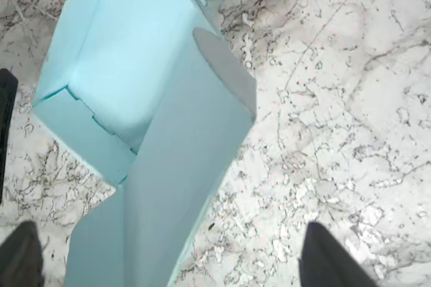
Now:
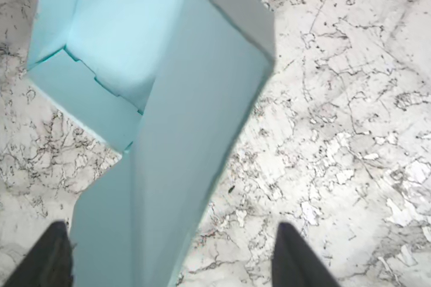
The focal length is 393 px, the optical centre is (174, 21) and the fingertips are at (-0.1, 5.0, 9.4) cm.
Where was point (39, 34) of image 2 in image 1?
[46, 75]
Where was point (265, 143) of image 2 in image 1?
[243, 185]
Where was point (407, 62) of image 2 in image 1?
[363, 120]
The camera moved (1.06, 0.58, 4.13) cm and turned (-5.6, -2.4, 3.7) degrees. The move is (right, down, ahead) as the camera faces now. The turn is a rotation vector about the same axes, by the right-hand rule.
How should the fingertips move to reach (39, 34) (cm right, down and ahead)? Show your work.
Match in image 1: (46, 75)
Lens distortion: small
Corrected for the turn = (46, 75) rotated by (5.6, 2.4, -3.7) degrees = (68, 43)
Parallax in x = 68 - 39 = 29 px
Pixels from centre = 68 - 174 = -106 px
Depth = (focal length · move right - pixels from centre · move ahead) / parallax = (393 · 1.06 - (-106) · 4.13) / 29 = (416.58 - (-437.78)) / 29 = 854.36 / 29 = 29.5 cm
Right of the camera = (x - centre x) · depth / focal length = (39 - 174) · 29.5 / 393 = -10.1 cm
Down from the camera = (y - centre y) · depth / focal length = (34 - 21) · 29.5 / 393 = 1.0 cm
From the fingertips = (right, down, depth) - fingertips = (-10.1, 1.0, 29.5) - (-0.1, 5.0, 9.4) = (-10.0, -4.0, 20.1) cm
If I closed now, would that point be between the fingertips? no
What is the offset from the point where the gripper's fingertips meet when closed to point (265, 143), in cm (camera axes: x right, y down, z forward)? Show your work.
Match in image 1: (243, 185)
Lens distortion: small
Corrected for the turn = (243, 185) rotated by (5.6, 2.4, -3.7) degrees = (266, 138)
Parallax in y = 138 - 143 = -5 px, too small to triangulate
Estimated depth ≈ 25.5 cm
Right of the camera ≈ 6.0 cm
Down from the camera ≈ 7.4 cm
From the fingertips = (right, down, depth) - fingertips = (6.0, 7.4, 25.5) - (-0.1, 5.0, 9.4) = (6.1, 2.4, 16.1) cm
If I closed now, would that point be between the fingertips? no
